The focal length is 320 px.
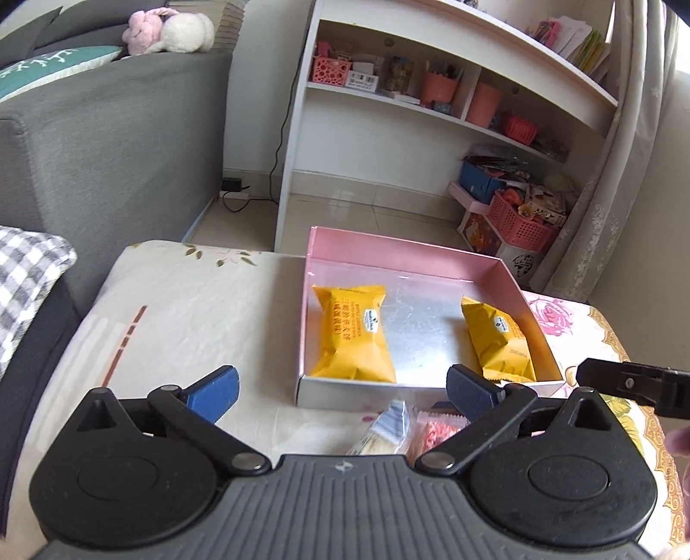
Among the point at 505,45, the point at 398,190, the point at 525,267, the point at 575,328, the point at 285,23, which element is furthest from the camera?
the point at 398,190

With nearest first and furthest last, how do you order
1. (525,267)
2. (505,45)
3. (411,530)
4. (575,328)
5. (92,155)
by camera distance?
(411,530) → (92,155) → (575,328) → (505,45) → (525,267)

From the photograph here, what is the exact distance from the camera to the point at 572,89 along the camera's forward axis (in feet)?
1.791

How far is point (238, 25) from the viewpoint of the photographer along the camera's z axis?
677 millimetres

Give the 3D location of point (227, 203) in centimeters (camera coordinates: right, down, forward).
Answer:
(-39.0, -30.4, 101.6)

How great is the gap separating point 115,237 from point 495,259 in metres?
0.567

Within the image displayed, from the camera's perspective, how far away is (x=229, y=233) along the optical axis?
904mm

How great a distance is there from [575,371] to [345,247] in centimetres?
34.1

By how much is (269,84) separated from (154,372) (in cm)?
96.8

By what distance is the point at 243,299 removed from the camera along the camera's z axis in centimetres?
30.9

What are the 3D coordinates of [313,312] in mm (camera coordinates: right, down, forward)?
(-27, 19, 306)

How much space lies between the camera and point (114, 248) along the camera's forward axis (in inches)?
16.49

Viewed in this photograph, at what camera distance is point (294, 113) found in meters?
0.630

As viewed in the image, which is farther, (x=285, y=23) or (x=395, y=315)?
(x=285, y=23)

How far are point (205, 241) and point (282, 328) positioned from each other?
2.166ft

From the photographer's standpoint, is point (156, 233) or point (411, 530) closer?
point (411, 530)

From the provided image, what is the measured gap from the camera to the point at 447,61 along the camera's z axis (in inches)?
31.70

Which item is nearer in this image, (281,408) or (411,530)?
(411,530)

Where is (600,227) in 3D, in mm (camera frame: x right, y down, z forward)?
(729, -184, 676)

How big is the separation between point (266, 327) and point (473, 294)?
0.855 ft

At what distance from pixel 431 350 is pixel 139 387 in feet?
0.891

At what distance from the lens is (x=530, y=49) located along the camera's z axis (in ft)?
1.548

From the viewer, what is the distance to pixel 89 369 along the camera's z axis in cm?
21.0
